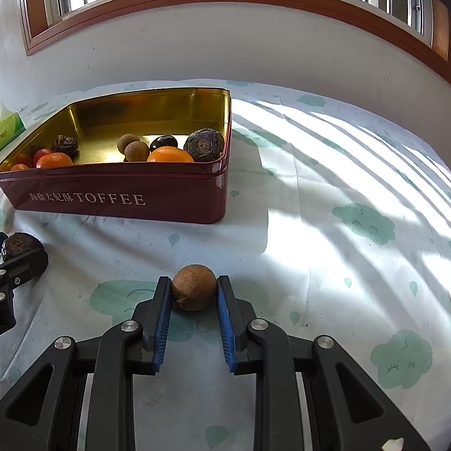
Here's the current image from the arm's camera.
From the image, the width of the brown longan located at (x=194, y=287) is estimated at 0.023m.
The distance between the lens and the brown longan located at (x=194, y=287) is 0.107m.
